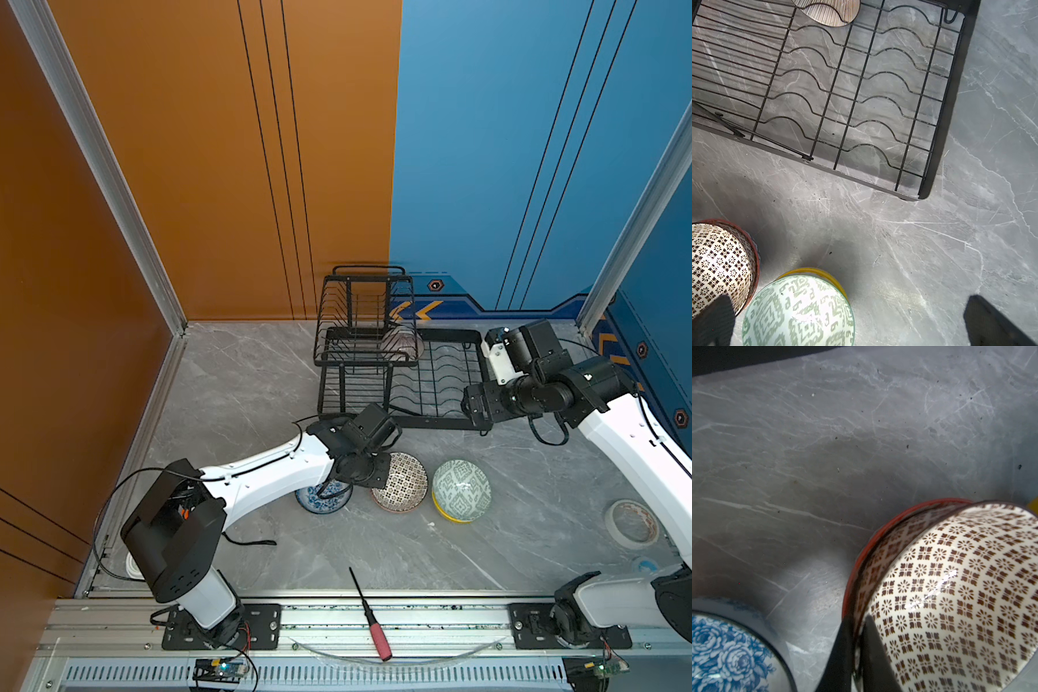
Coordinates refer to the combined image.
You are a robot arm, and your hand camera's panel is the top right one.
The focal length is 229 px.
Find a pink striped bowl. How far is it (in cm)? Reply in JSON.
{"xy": [822, 1], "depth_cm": 34.8}
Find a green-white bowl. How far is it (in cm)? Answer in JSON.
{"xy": [797, 328], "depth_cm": 28.1}
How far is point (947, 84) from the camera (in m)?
0.34
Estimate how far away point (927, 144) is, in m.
0.34
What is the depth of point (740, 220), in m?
0.34
